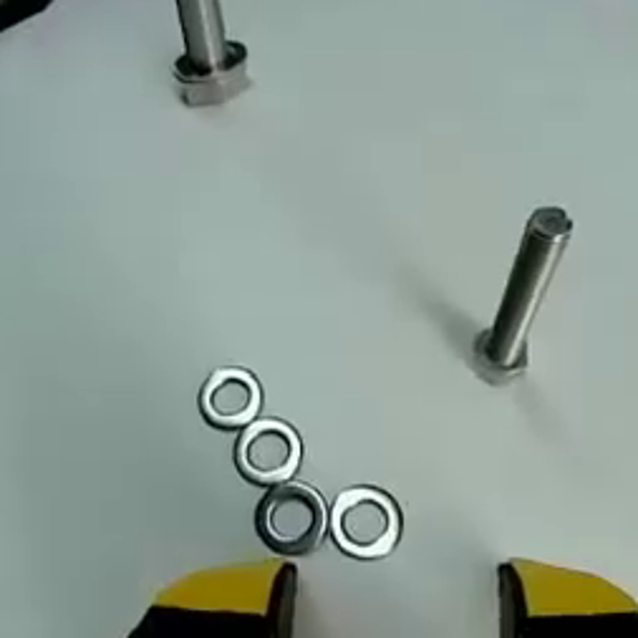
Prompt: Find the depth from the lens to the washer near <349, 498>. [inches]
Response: 5.4 in

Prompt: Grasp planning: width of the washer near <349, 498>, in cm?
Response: 1.8 cm

